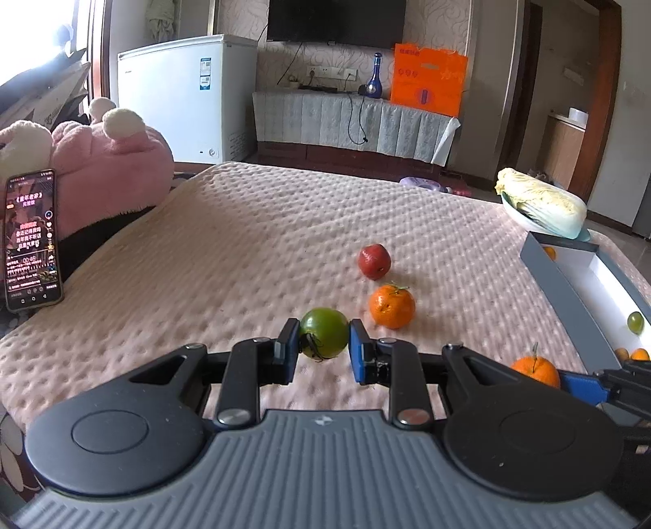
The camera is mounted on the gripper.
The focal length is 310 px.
From this photo, how wide is the red fruit in meters? Digits only. 0.033
Which lies at the greater depth: the red fruit or the box at column 428, row 77? box
